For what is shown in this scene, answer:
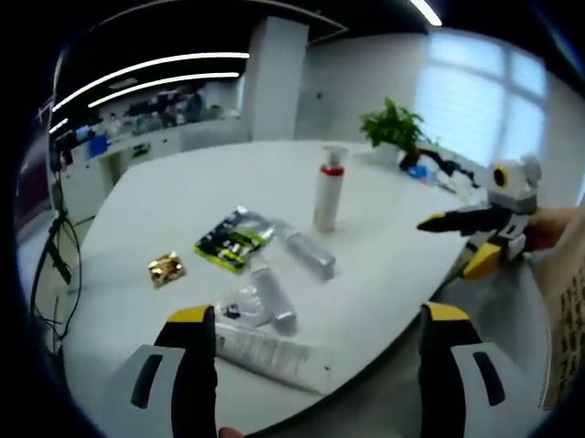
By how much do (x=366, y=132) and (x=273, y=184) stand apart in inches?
26.81

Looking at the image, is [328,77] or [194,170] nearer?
[194,170]

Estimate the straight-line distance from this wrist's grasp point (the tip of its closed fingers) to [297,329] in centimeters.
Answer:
12.1

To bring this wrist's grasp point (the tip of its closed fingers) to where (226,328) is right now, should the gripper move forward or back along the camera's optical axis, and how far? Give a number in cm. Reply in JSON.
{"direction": "forward", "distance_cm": 5.2}

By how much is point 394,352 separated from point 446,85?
2496mm

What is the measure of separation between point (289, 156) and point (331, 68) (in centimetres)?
275.4

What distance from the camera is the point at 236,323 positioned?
18.8 centimetres

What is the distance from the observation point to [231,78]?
3.525 metres

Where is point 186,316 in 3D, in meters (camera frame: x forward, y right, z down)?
(0.080, -0.067, 0.049)

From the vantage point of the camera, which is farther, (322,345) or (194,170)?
(194,170)

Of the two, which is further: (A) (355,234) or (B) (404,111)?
(B) (404,111)

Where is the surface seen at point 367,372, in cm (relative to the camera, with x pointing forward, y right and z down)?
(18.0, 6.9, 18.1)

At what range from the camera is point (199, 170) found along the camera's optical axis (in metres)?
0.631

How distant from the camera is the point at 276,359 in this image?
163 mm

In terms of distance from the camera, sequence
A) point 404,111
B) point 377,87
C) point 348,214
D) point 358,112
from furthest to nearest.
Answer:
point 358,112 > point 377,87 > point 404,111 > point 348,214

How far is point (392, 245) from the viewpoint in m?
0.380

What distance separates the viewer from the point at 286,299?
0.726 ft

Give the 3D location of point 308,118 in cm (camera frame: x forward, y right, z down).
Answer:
(312.5, -4.9, -192.1)

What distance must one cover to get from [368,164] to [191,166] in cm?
83.4

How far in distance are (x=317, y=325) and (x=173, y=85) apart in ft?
17.629

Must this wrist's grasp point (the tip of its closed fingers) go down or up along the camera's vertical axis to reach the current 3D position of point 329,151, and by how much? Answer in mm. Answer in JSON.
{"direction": "up", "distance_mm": 176}

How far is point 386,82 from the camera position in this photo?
6.203ft

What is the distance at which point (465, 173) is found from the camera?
1061mm

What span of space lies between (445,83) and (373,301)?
2456 mm

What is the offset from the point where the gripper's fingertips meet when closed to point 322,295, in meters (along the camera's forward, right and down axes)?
(0.140, 0.018, 0.050)

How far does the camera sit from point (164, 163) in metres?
0.698

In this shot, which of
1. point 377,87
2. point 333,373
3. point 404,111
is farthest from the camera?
point 377,87
